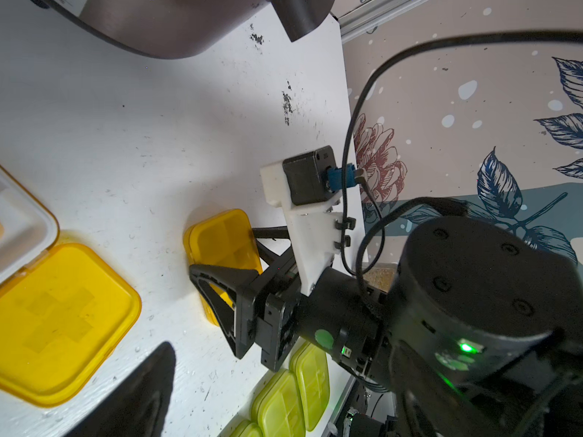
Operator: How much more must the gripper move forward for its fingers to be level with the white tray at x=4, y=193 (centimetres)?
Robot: ~5.8 centimetres
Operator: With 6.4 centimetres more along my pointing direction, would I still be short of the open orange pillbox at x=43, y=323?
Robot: no
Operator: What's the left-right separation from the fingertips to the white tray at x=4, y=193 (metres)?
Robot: 0.145 metres to the left
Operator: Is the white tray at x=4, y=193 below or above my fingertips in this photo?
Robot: above
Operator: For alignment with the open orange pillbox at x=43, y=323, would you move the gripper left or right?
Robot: left
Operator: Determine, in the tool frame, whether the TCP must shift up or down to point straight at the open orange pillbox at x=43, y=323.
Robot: down
